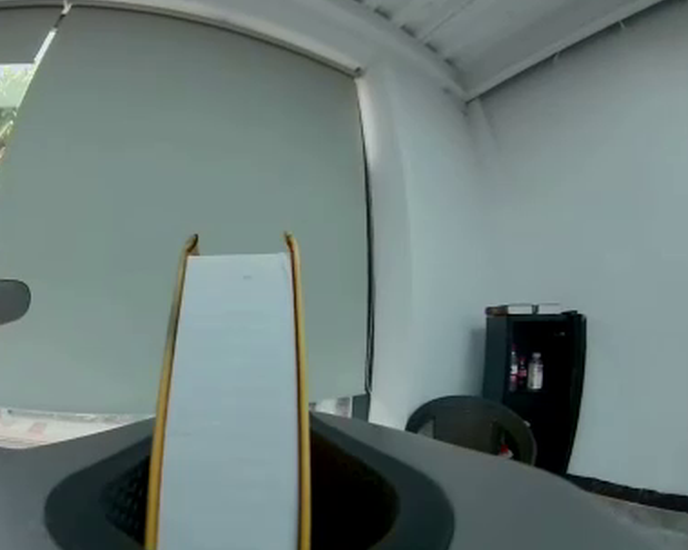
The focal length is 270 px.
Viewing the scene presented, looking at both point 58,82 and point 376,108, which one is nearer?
point 58,82

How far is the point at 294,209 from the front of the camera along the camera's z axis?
1.239 metres

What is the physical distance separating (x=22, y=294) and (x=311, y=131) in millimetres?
1481

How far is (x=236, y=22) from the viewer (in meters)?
1.091

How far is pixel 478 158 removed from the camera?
2.091 metres

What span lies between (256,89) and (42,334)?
4.737 feet

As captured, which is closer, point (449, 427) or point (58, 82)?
point (58, 82)

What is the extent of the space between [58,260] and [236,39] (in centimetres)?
143.2

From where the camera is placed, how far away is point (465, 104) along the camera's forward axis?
83.59 inches

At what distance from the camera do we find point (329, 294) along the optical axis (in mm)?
1323

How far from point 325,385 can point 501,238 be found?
160.2 cm

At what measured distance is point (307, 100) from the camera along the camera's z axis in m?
1.372

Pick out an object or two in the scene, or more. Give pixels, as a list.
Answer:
- book (231, 436)

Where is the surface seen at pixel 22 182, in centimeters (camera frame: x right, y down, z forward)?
(-108.4, -35.3, 49.6)

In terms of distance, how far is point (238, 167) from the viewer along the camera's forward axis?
1.073m

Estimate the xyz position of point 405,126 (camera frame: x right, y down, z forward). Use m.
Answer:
(0.382, -0.821, 1.493)

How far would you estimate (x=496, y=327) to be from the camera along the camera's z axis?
59.12 inches
